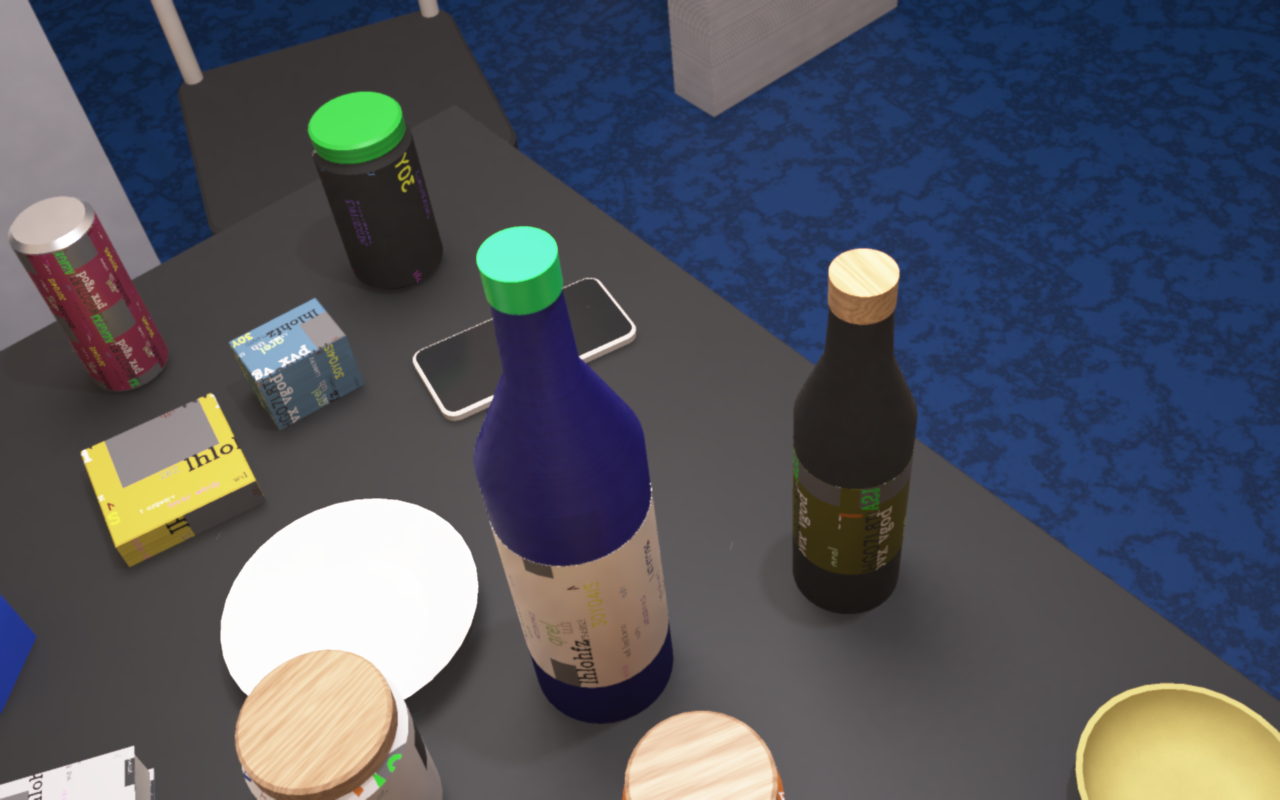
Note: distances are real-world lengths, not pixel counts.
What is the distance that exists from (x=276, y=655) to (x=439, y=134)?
0.483 metres

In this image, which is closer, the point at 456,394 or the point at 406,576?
the point at 406,576

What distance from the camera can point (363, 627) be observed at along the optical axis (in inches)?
28.20

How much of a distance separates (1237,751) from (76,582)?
652 millimetres

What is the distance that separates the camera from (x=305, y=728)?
56.6 centimetres

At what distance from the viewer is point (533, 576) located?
0.569 meters

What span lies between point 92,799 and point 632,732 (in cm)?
27.5

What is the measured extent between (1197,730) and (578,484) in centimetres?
34.5

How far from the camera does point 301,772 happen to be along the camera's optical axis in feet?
1.812

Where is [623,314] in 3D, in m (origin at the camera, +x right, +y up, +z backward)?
(-0.011, 0.058, -0.858)

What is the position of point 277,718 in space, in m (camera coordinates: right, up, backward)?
(-0.164, -0.144, -0.571)

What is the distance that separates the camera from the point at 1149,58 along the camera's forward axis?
2523mm

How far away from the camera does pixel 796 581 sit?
28.04 inches

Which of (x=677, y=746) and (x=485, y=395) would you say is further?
(x=485, y=395)

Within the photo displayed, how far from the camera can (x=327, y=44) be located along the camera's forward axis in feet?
6.476

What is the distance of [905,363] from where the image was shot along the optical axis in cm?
204.4

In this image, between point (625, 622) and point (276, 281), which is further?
point (276, 281)
